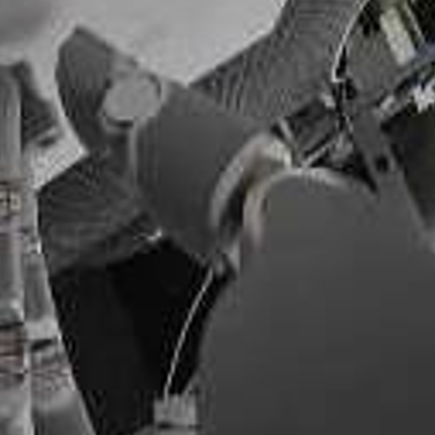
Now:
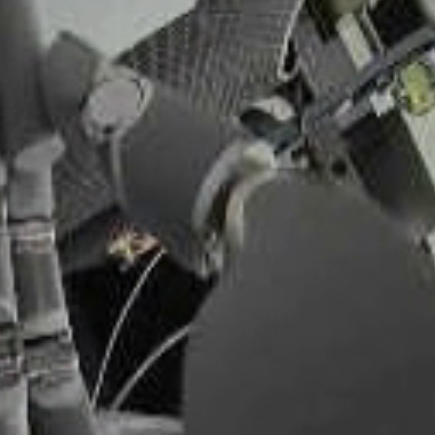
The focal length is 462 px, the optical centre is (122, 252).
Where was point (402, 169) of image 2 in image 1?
out of view
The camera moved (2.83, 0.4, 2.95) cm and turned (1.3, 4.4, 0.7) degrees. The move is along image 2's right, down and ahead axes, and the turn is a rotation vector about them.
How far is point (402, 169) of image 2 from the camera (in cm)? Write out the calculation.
Match in image 1: out of view, so can't triangulate
Estimated depth ~ 122.3 cm
